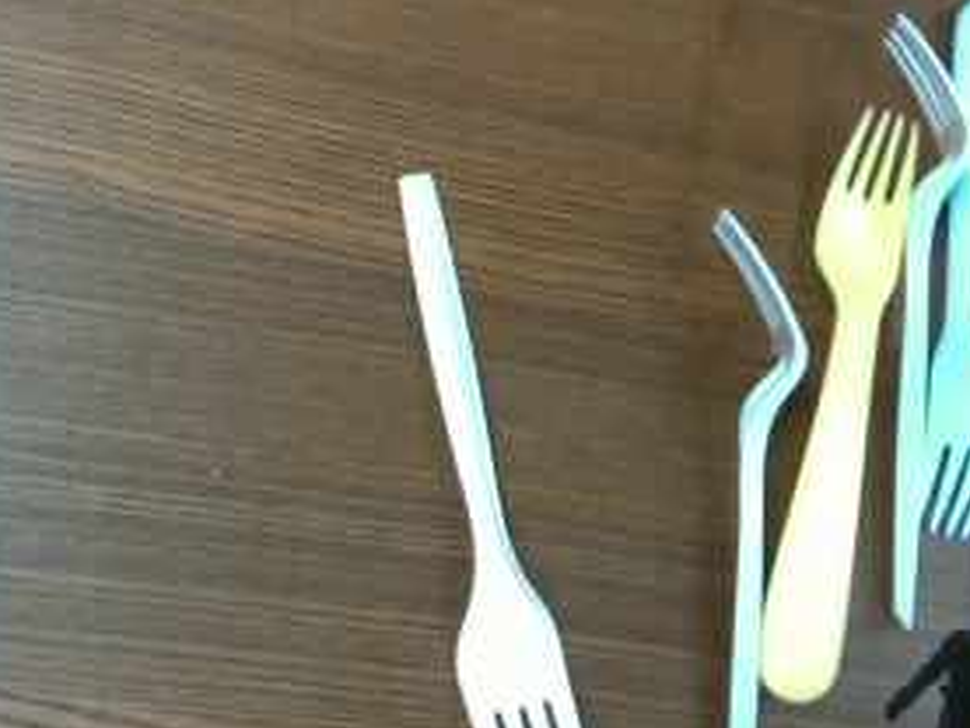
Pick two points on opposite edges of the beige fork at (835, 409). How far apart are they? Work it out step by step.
Actual size ≈ 16.7 cm
Edges: (794, 702), (878, 109)
Apparent size = √((878 - 794)² + (702 - 109)²) = 599 px
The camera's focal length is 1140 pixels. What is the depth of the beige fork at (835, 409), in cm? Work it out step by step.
Distance from the camera = focal length · actual size / apparent size = 1140 · 16.7 / 599 = 31.8 cm
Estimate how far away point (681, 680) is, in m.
0.29
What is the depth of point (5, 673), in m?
0.27
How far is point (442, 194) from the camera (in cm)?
30.7
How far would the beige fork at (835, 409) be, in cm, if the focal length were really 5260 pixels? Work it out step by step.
Distance from the camera = focal length · actual size / apparent size = 5260 · 16.7 / 599 = 146.6 cm
